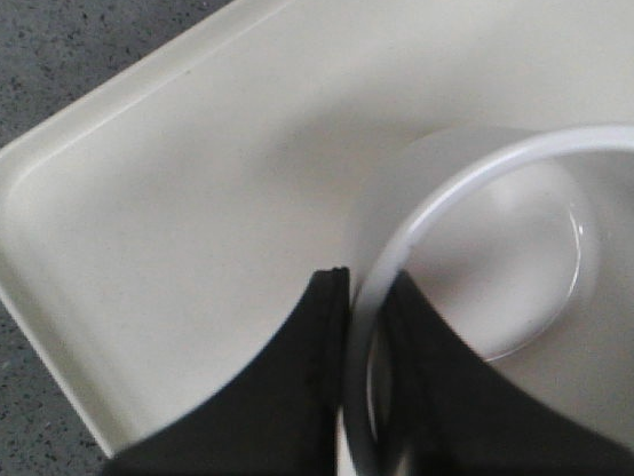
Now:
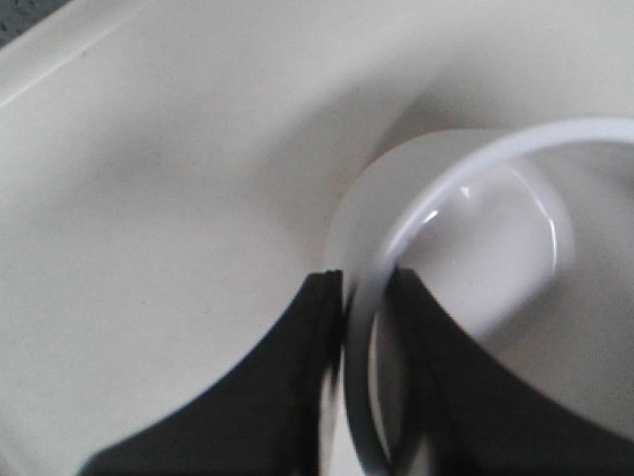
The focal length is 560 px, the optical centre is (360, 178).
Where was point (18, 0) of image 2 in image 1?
[140, 31]
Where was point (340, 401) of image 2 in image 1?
hidden
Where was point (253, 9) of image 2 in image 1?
[315, 39]
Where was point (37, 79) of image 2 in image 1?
[152, 89]
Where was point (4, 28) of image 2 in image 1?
[128, 51]
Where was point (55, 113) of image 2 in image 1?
[164, 115]
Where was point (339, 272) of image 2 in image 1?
on the gripper
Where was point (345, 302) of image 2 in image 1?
on the gripper
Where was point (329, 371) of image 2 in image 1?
on the gripper
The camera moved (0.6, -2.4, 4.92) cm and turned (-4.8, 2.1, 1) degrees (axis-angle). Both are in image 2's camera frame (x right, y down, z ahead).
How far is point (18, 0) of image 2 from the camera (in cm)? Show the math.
Same point in image 1: (140, 31)
Lens distortion: small
With the camera's turn undone = (140, 31) rotated by (4.8, -2.1, -1) degrees = (107, -19)
Shift in x = 107 - 18 = 89 px
Pixels from centre = 107 - 360 = -253 px
Depth = (focal length * move right - pixels from centre * move ahead) / shift = (560 * 0.6 - (-253) * 4.92) / 89 = (336 - (-1244.76)) / 89 = 1580.76 / 89 = 17.8 cm
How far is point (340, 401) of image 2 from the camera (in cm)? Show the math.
Same point in image 1: hidden, so can't triangulate
Depth ≈ 17.7 cm
